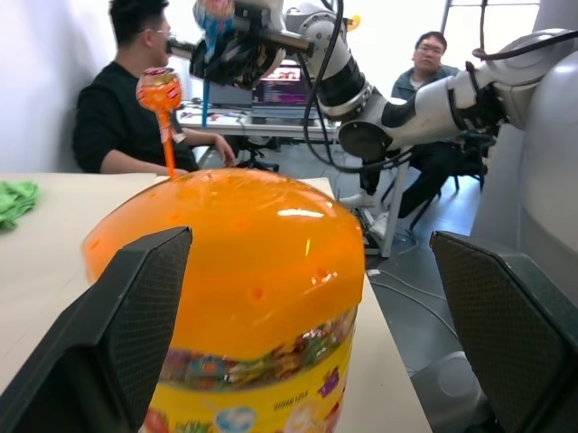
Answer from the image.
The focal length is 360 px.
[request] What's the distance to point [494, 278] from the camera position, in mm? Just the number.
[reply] 73
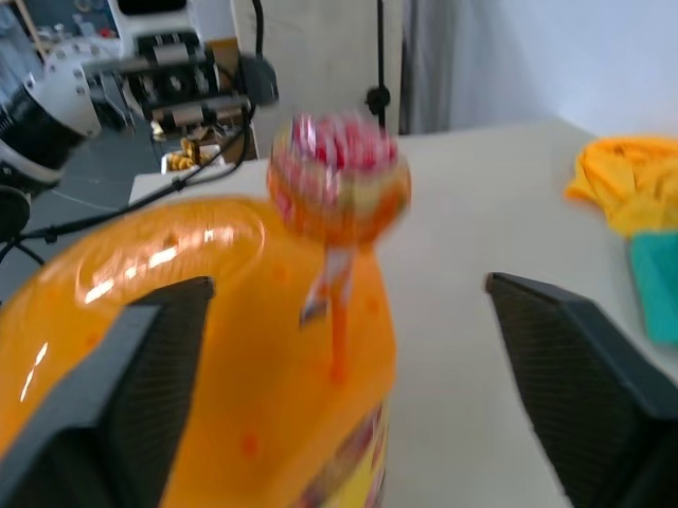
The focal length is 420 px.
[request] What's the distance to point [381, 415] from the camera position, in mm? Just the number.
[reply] 149
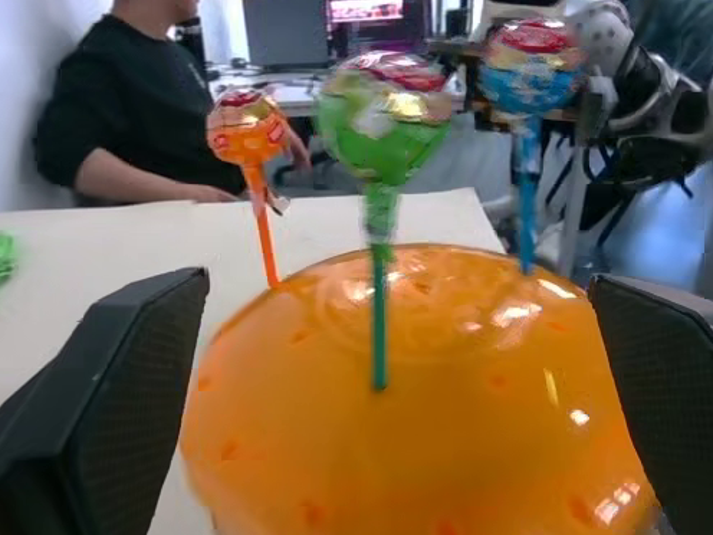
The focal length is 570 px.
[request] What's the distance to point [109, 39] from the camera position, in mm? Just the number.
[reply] 1056
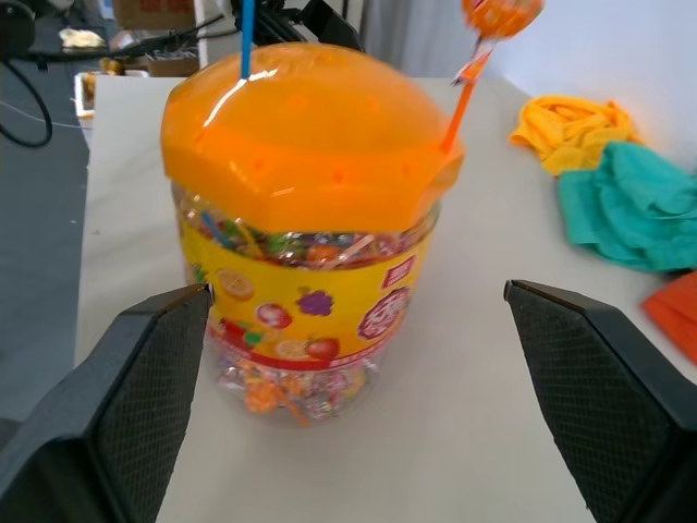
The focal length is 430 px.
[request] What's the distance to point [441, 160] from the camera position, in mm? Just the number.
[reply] 183
